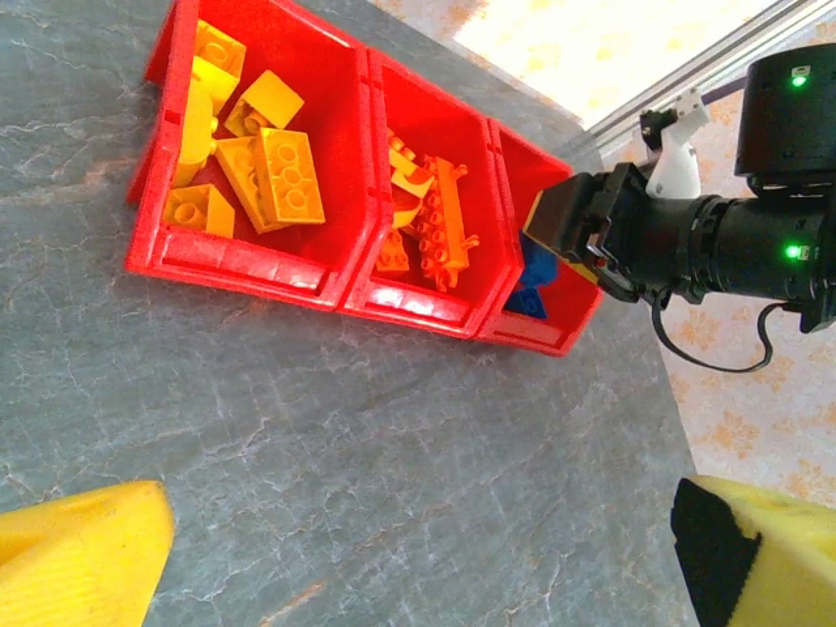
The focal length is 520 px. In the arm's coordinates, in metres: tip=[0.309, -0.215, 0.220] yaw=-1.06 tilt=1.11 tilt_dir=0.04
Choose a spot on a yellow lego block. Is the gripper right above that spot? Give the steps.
Yellow lego block: pixel (268, 105)
Spot straight below the gripper: (121, 547)
Error right in the image ≈ 0.016 m
Error up in the image ≈ 0.264 m
Image right, in the arm's axes = (cos(yaw), sin(yaw)) = (cos(-1.06), sin(-1.06)) = (0.489, -0.872)
Image up, in the arm's axes = (-sin(yaw), cos(yaw)) = (0.872, 0.489)
Move = error right × image right + error up × image up = 0.016 × (0.489, -0.872) + 0.264 × (0.872, 0.489) = (0.238, 0.115) m
Goal = tip + move = (0.309, -0.215) + (0.238, 0.115) = (0.547, -0.100) m
Distance to move = √(0.238² + 0.115²) = 0.264 m
Lined up (within 0.02 m)? 0.264 ≥ 0.02, so no
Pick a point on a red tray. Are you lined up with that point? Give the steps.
Red tray: pixel (529, 170)
Spot straight below the gripper: (121, 547)
Error right in the image ≈ 0.253 m
Error up in the image ≈ 0.324 m
Image right, in the arm's axes = (cos(yaw), sin(yaw)) = (cos(-1.06), sin(-1.06)) = (0.489, -0.872)
Image up, in the arm's axes = (-sin(yaw), cos(yaw)) = (0.872, 0.489)
Move = error right × image right + error up × image up = 0.253 × (0.489, -0.872) + 0.324 × (0.872, 0.489) = (0.406, -0.062) m
Goal = tip + move = (0.309, -0.215) + (0.406, -0.062) = (0.715, -0.277) m
Distance to move = √(0.406² + (-0.062)²) = 0.411 m
Lined up (within 0.02 m)? 0.411 ≥ 0.02, so no
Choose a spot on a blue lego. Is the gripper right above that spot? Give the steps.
Blue lego: pixel (527, 301)
Spot straight below the gripper: (121, 547)
Error right in the image ≈ 0.283 m
Error up in the image ≈ 0.214 m
Image right, in the arm's axes = (cos(yaw), sin(yaw)) = (cos(-1.06), sin(-1.06)) = (0.489, -0.872)
Image up, in the arm's axes = (-sin(yaw), cos(yaw)) = (0.872, 0.489)
Move = error right × image right + error up × image up = 0.283 × (0.489, -0.872) + 0.214 × (0.872, 0.489) = (0.325, -0.142) m
Goal = tip + move = (0.309, -0.215) + (0.325, -0.142) = (0.634, -0.357) m
Distance to move = √(0.325² + (-0.142)²) = 0.355 m
Lined up (within 0.02 m)? 0.355 ≥ 0.02, so no
